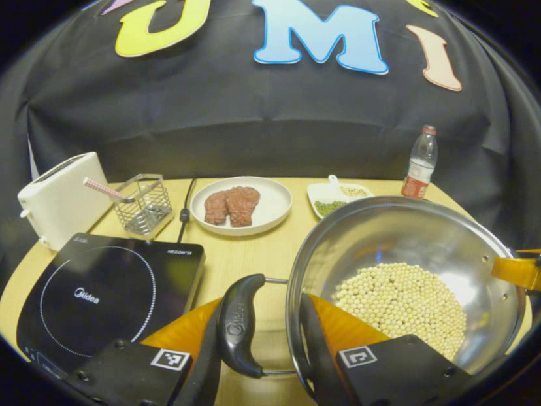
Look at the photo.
**Which is closer: the steel pot near (x=398, y=231), pixel (x=86, y=222)? Use a full sentence.**
Between the steel pot near (x=398, y=231) and pixel (x=86, y=222), the one more in the foreground is the steel pot near (x=398, y=231).

**how far the steel pot near (x=398, y=231) from pixel (x=249, y=261)
Report lengths in centimetres. No need to be exact. Use a full sentence.**
Going straight from the steel pot near (x=398, y=231) to pixel (x=249, y=261) covers 20 cm.

**What's the range from the camera to pixel (x=422, y=259) in centimetres? No need to be exact. Tell me briefly.**
From the lens, pixel (x=422, y=259) is about 21 cm away.

**Relative to the camera, is pixel (x=249, y=261) nearer than pixel (x=295, y=110)?**
Yes

